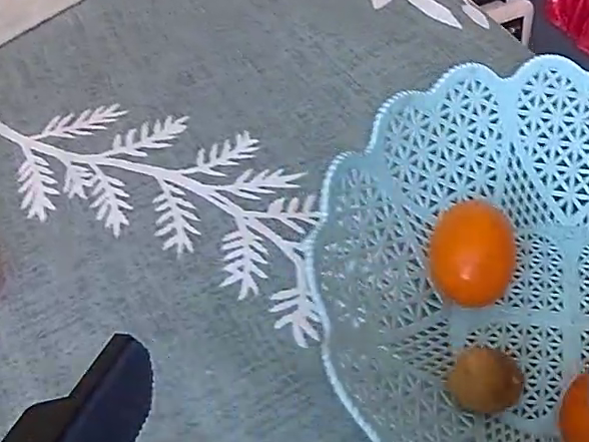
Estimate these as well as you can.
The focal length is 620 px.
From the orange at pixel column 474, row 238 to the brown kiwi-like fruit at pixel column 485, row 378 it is 5 centimetres.
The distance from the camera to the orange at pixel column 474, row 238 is 23 centimetres.
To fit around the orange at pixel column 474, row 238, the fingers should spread 3 centimetres.
